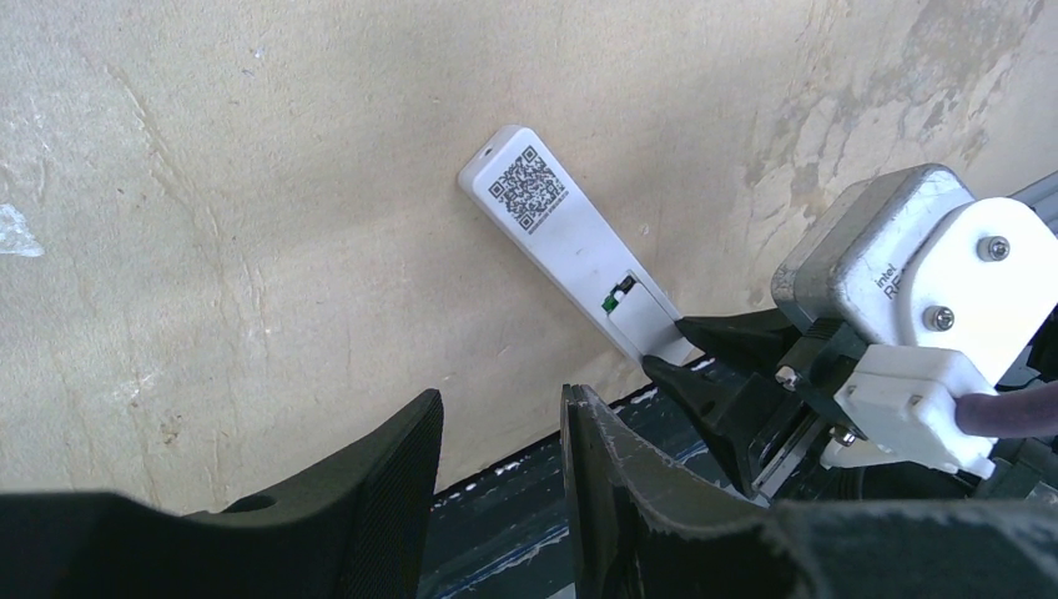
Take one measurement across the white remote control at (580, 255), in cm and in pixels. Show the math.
True size ≈ 3.7 cm
Edge pixels: (553, 281), (610, 228)
Size in pixels = sqrt((610 - 553)^2 + (281 - 228)^2) = 78 px
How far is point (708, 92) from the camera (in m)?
0.273
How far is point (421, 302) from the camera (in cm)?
24.1
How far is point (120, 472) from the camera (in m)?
0.207
